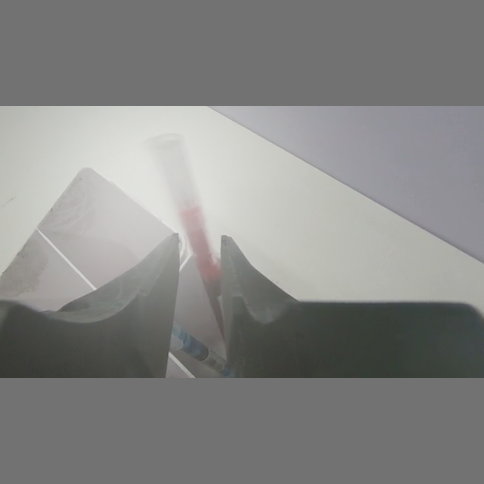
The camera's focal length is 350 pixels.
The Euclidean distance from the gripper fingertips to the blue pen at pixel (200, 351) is eight centimetres.
